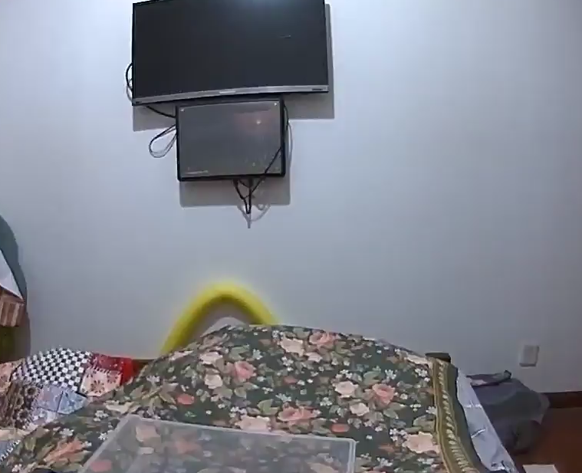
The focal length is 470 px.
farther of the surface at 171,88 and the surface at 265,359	the surface at 171,88
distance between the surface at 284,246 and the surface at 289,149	1.2 feet
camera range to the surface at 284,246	5.9 feet
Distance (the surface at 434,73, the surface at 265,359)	4.4 feet
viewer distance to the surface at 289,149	5.8 feet
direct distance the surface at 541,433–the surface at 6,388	6.3 feet
